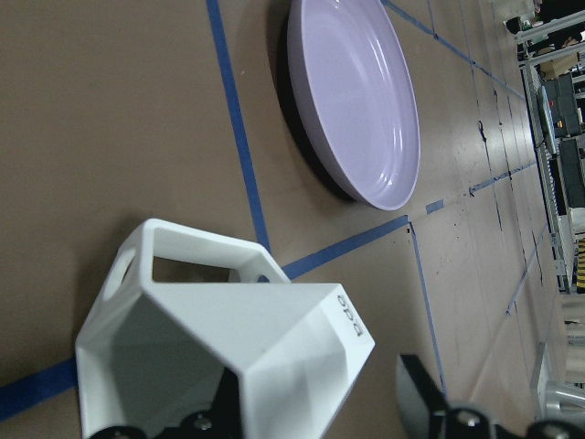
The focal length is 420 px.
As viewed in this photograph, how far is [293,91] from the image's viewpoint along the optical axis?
0.27m

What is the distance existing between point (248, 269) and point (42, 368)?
3.76 inches

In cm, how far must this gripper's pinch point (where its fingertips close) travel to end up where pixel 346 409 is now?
14.9

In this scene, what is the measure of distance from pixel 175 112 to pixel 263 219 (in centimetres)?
7.7

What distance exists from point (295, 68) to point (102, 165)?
0.14 m

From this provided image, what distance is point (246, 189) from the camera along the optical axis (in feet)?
0.78

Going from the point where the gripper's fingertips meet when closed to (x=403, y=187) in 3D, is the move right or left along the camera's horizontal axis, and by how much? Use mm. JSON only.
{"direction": "right", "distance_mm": 83}

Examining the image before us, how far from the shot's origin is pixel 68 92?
6.36 inches

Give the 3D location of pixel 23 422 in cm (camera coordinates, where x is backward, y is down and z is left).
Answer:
(-13.4, 6.5, 8.7)

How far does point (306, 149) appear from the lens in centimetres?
29.4

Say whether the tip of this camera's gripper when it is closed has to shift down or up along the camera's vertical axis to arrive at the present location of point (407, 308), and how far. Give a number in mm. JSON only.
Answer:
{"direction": "down", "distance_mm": 26}

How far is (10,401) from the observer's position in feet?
0.43

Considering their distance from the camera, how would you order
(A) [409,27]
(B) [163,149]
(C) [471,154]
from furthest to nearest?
(C) [471,154], (A) [409,27], (B) [163,149]

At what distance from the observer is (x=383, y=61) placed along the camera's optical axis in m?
0.41

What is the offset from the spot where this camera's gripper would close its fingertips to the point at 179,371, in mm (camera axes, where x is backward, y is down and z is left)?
(-21, 7, 62)

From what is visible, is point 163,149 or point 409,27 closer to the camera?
point 163,149

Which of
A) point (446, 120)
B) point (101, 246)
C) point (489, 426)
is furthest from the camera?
point (446, 120)

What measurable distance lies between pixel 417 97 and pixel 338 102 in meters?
0.23

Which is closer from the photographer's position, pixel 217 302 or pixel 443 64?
pixel 217 302

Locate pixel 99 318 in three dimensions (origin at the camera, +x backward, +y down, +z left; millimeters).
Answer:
(-145, 34, 68)

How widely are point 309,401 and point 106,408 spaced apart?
2.97 inches

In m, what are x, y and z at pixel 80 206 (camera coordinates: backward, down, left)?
(-0.159, -0.005, 0.081)

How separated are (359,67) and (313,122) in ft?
0.47

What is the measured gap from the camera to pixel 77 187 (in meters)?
0.16

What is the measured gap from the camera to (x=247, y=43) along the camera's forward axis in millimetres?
256

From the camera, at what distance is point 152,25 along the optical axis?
19.9 cm

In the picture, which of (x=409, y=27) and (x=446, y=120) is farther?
(x=446, y=120)
